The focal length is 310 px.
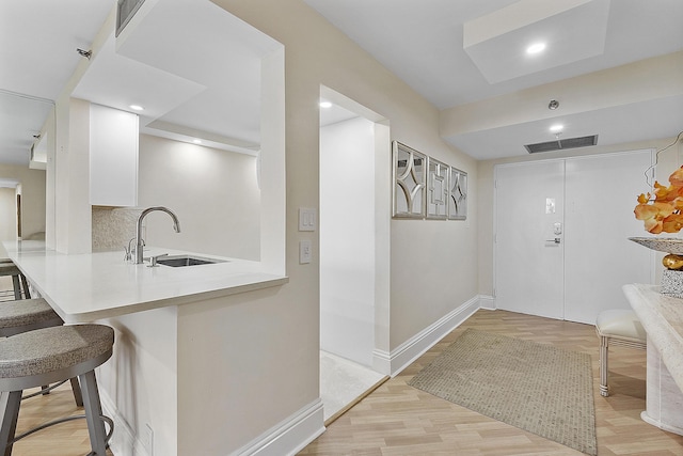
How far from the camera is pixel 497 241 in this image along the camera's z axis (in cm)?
437

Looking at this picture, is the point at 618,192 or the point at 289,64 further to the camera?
the point at 618,192

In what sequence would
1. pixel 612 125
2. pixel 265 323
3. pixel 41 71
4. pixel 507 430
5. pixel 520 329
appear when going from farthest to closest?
pixel 520 329
pixel 612 125
pixel 41 71
pixel 507 430
pixel 265 323

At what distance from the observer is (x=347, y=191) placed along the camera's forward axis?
285 centimetres

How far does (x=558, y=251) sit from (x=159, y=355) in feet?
14.4

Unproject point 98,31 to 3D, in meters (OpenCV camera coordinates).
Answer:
(-1.42, -1.15, 1.81)

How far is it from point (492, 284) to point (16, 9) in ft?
16.8

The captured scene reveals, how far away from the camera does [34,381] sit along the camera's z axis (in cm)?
115

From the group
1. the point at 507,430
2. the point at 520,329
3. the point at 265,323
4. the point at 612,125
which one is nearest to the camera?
the point at 265,323

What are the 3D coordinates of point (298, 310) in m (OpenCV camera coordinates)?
(-0.24, 0.45, 1.69)

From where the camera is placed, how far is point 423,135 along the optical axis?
3002 millimetres

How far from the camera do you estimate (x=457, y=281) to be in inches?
149

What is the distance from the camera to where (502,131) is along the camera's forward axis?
3.09 meters

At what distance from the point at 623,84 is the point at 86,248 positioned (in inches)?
170

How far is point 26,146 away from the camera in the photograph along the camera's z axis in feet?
8.07

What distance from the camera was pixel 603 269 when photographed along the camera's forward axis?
366cm

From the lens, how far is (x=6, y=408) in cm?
131

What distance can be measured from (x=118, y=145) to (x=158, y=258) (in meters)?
1.06

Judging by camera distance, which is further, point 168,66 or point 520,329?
point 520,329

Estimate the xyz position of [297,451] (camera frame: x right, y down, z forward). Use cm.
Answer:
(-23, 117, 163)

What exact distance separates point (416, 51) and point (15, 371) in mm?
2707

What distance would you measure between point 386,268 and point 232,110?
213 centimetres
